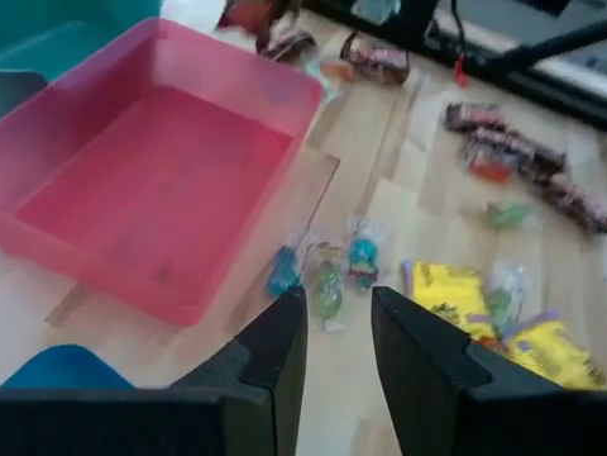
Can you measure the spot at pixel x=32, y=281 to the spot at pixel x=163, y=299?
A. 46cm
B. 11cm
C. 22cm
D. 93cm
B
Can you measure the spot at pixel x=415, y=118 to the spot at pixel x=133, y=199?
A. 97cm
B. 58cm
C. 34cm
D. 20cm
C
Can you measure the spot at pixel x=281, y=232 to the spot at pixel x=245, y=234?
A. 6cm
B. 10cm
C. 3cm
D. 2cm
C
Out of the spot at pixel x=163, y=299 and the spot at pixel x=133, y=199, which is closer in?
A. the spot at pixel x=163, y=299
B. the spot at pixel x=133, y=199
A
In this image, which is closer: the spot at pixel x=245, y=234 or the spot at pixel x=415, y=118?
A. the spot at pixel x=245, y=234
B. the spot at pixel x=415, y=118
A
What's the camera depth reading for the spot at pixel x=602, y=123?
A. 58cm
B. 153cm
C. 94cm
A
